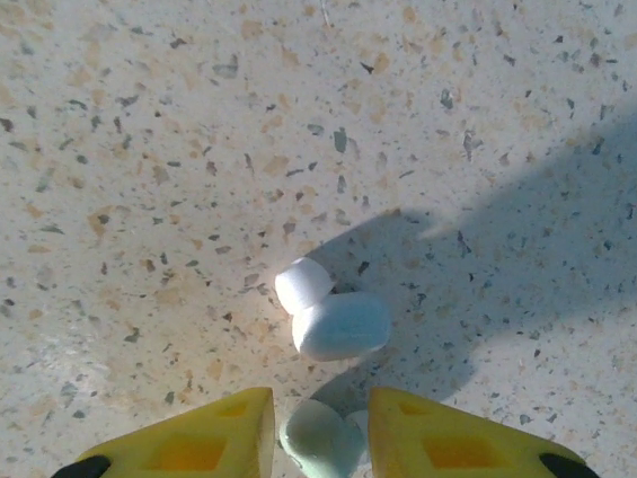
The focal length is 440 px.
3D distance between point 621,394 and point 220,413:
5 in
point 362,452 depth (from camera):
4 in
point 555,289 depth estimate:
5 in
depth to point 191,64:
3 in
